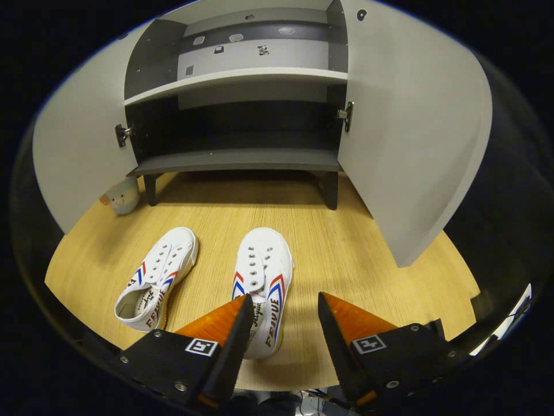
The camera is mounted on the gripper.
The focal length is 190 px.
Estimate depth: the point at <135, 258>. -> approx. 28 centimeters
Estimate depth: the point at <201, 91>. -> approx. 47 centimeters
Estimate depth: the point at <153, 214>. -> approx. 39 centimeters
